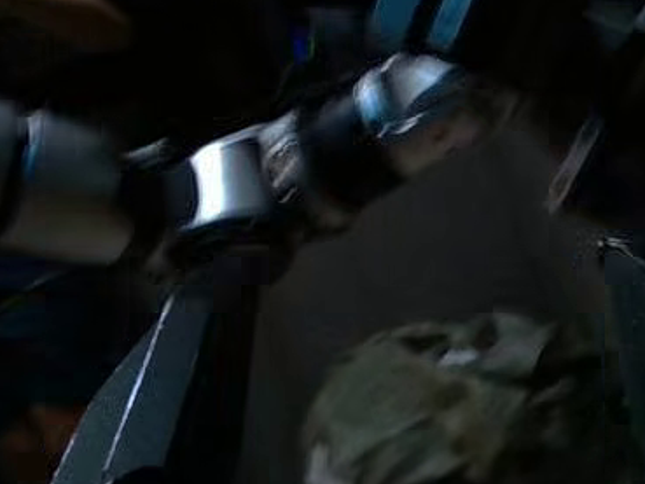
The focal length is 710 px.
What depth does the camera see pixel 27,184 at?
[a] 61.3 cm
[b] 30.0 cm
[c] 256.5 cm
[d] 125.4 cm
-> b
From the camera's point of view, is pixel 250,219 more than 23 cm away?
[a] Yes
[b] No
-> a
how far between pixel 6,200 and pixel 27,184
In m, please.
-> 0.010 m
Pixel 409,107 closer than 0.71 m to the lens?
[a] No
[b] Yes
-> b
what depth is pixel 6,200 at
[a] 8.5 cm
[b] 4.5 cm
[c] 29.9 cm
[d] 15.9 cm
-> c
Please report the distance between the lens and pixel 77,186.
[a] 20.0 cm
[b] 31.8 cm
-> b
